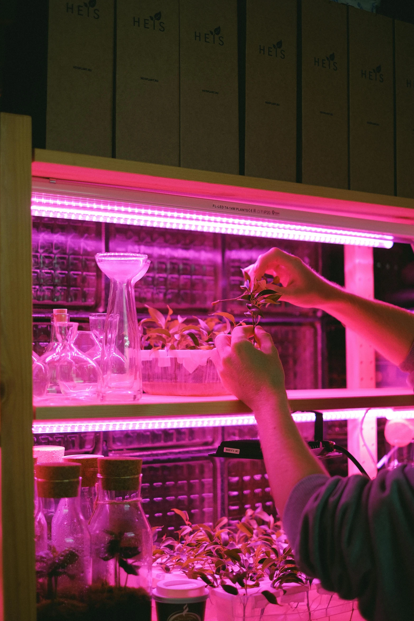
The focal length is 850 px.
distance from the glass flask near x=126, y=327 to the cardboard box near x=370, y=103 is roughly 0.7 m
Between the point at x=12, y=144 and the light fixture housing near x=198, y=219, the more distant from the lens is the light fixture housing near x=198, y=219.
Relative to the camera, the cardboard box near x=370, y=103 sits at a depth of 1.8 m.
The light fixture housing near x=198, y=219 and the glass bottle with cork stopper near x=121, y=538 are 0.6 m apart.
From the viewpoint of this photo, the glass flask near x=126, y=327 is 1.6 m away.
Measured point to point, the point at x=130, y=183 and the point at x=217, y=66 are 0.3 m apart.
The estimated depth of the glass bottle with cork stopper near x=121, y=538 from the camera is 1.6 m.
